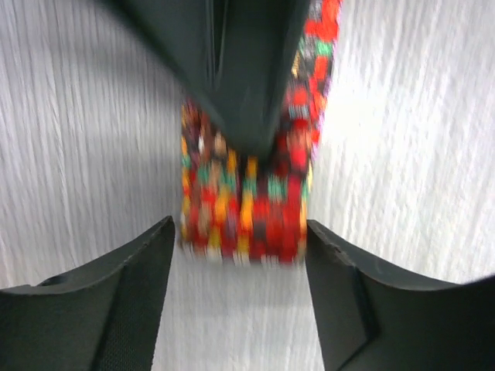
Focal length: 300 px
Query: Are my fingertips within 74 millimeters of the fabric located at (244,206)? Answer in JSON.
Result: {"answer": true}
